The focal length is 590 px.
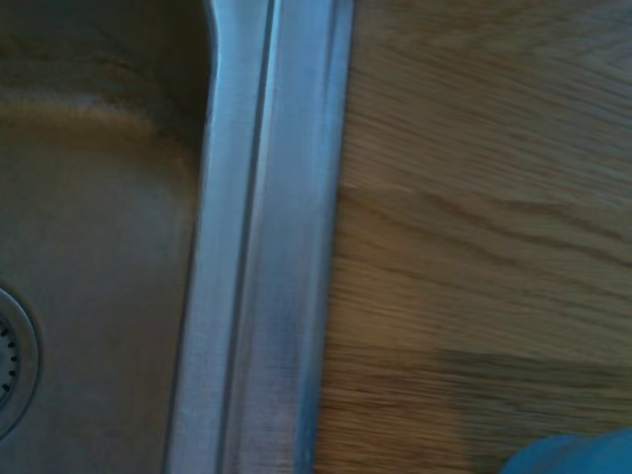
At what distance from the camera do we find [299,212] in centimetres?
18.5

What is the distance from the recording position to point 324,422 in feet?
0.612

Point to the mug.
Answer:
(574, 455)

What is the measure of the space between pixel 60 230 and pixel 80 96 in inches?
3.41

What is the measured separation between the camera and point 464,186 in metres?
0.198

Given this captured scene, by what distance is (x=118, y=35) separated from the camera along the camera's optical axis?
1.025ft

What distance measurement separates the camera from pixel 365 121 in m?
0.201

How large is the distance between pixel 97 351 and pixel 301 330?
243 millimetres

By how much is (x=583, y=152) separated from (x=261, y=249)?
113 mm

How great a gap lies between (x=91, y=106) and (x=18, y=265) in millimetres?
113

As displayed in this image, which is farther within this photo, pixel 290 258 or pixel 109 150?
pixel 109 150

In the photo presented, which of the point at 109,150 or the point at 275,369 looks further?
the point at 109,150

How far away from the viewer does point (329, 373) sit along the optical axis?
0.189m

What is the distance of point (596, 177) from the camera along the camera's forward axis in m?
0.200

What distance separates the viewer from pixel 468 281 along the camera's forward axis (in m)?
0.194

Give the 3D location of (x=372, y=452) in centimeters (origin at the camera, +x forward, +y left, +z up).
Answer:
(18.6, -1.5, -6.6)

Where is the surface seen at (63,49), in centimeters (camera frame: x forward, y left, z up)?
(34.4, 15.0, 11.0)
